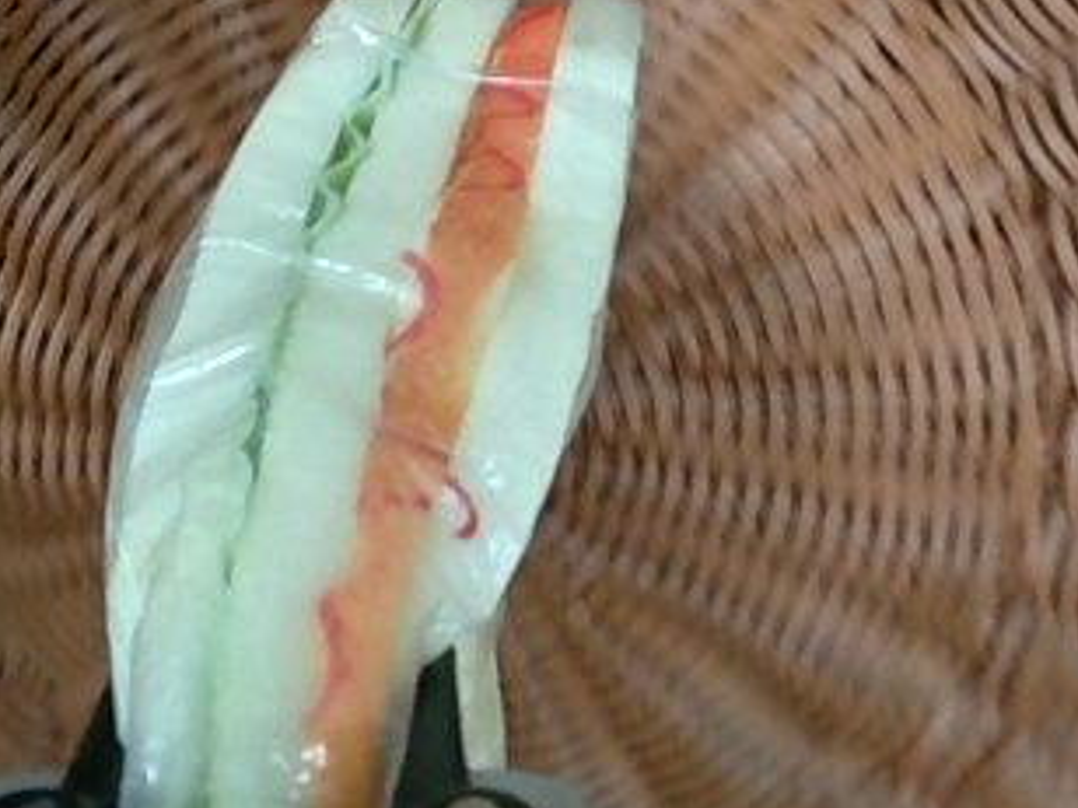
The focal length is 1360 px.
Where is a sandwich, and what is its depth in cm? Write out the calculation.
Pixel: (369, 417)
Opposite edges: (110, 489), (509, 581)
Apparent size = sqrt((509 - 110)**2 + (581 - 489)**2) = 409 px
Real size ~ 4.6 cm
Distance = focal length * real size / apparent size = 1360 * 4.6 / 409 = 15.3 cm
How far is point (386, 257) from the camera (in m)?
0.165
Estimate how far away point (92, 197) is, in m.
0.252
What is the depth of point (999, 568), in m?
0.245
